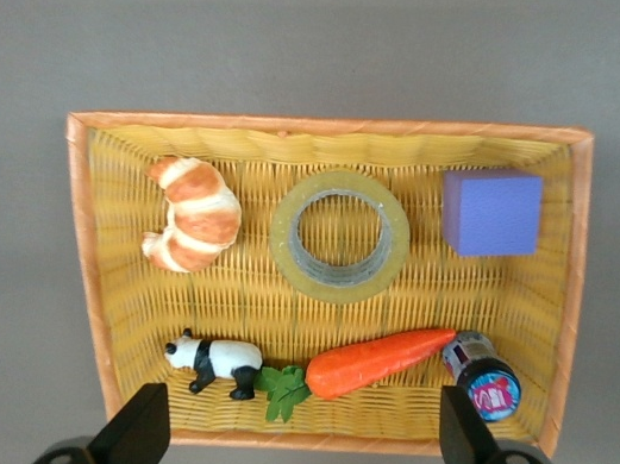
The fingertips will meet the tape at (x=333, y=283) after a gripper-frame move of 1.0 cm right, 0.5 cm up and 22.3 cm forward.
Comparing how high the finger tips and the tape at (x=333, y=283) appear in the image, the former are lower.
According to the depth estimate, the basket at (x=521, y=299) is 41.4 cm from the camera.
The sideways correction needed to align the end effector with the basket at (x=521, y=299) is 18.0 cm right.
